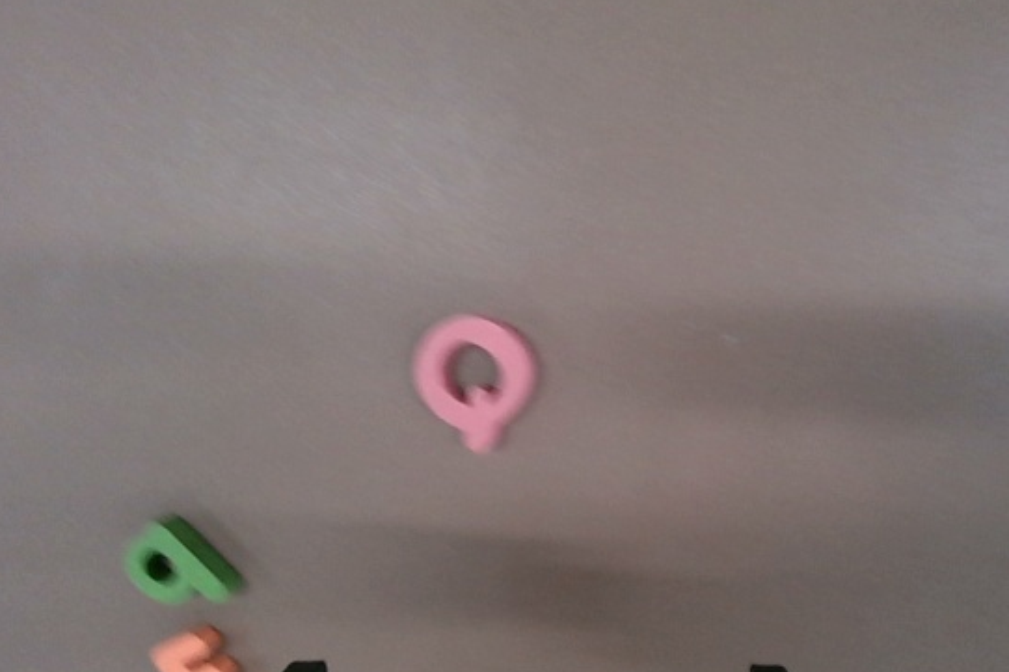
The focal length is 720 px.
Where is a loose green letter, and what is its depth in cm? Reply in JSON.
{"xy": [181, 561], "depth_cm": 23.0}
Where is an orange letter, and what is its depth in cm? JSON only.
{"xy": [200, 671], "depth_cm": 24.1}
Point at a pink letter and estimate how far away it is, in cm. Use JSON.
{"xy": [475, 378], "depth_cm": 21.6}
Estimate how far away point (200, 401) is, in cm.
22.5
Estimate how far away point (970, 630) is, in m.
0.222
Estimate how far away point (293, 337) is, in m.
0.218
